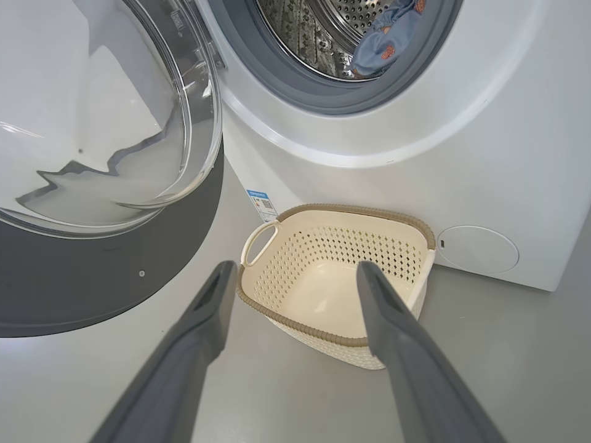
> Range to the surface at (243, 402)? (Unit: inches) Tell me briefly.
Roughly 18.3 in from the viewpoint.
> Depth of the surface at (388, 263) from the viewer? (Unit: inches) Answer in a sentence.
That's 21.1 in.
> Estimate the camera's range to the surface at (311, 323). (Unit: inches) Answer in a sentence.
I'd estimate 20.8 in.
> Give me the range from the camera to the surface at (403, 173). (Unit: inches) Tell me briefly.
16.1 in or so.
